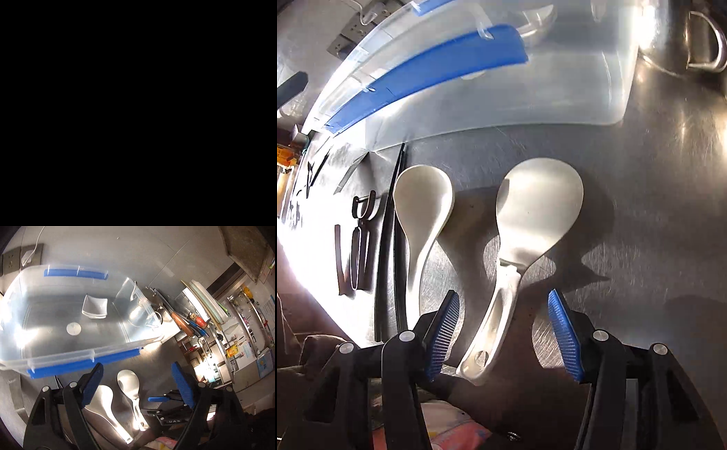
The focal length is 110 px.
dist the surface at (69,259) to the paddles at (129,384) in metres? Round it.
about 0.45 m
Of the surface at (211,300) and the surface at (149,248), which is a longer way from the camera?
the surface at (211,300)
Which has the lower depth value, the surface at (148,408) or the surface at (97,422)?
the surface at (97,422)
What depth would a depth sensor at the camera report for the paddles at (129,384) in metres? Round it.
about 0.31 m
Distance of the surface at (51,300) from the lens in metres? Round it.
about 0.29 m
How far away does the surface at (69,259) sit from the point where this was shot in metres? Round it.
about 0.22 m
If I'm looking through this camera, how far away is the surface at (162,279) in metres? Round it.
about 0.47 m
